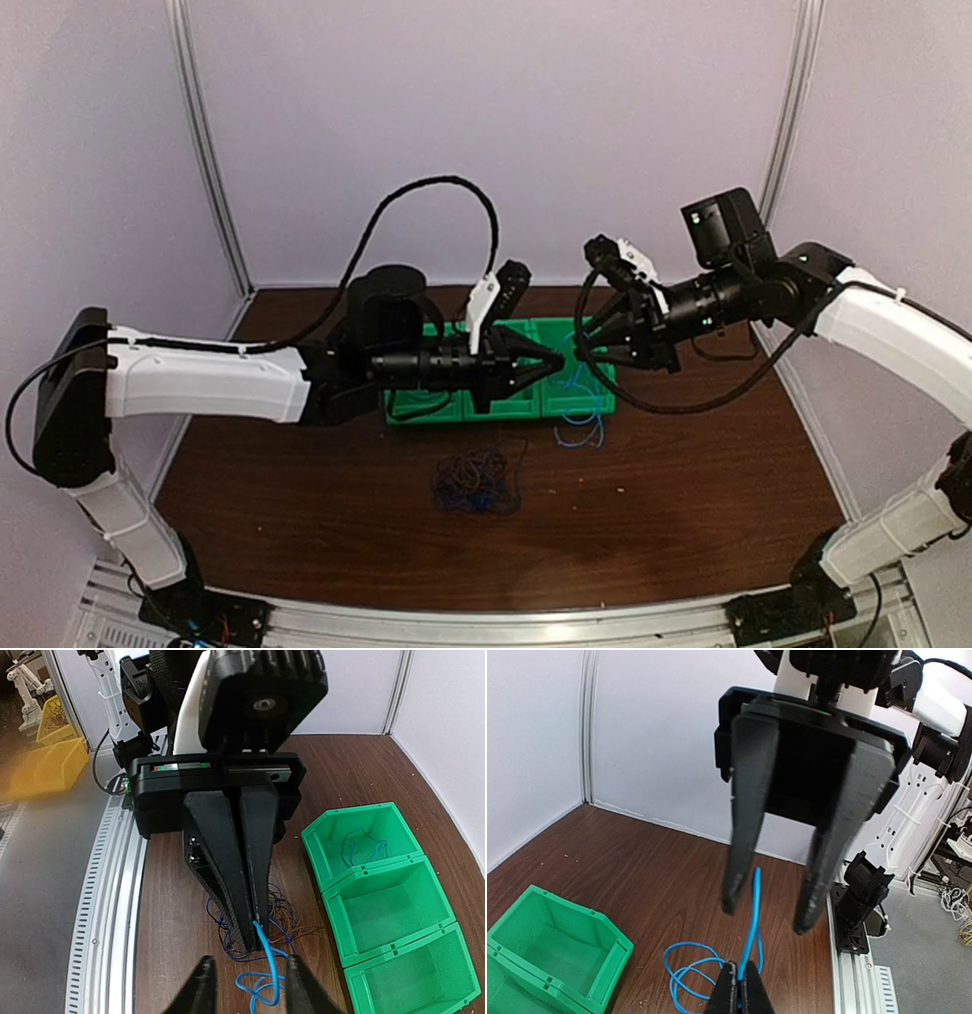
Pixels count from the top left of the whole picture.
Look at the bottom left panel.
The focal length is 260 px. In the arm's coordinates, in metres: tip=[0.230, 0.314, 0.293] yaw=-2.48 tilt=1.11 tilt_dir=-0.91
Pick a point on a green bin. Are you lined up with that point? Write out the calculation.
Green bin: at (371, 873)
Where the gripper would land, going straight down: (252, 999)
Error right in the picture ~ 0.173 m
Error up in the picture ~ 0.150 m
Picture right, in the arm's axes = (cos(yaw), sin(yaw)) = (cos(-2.48), sin(-2.48)) = (-0.789, -0.614)
Picture up, in the arm's axes = (-sin(yaw), cos(yaw)) = (0.614, -0.789)
Move = error right * picture right + error up * picture up = 0.173 * (-0.789, -0.614) + 0.150 * (0.614, -0.789) = (-0.044, -0.225) m
New position = tip + move = (0.230, 0.314) + (-0.044, -0.225) = (0.186, 0.089) m
Length of the move = sqrt((-0.044)**2 + (-0.225)**2) = 0.229 m
Lined up (within 0.02 m)? 0.229 >= 0.02, so no
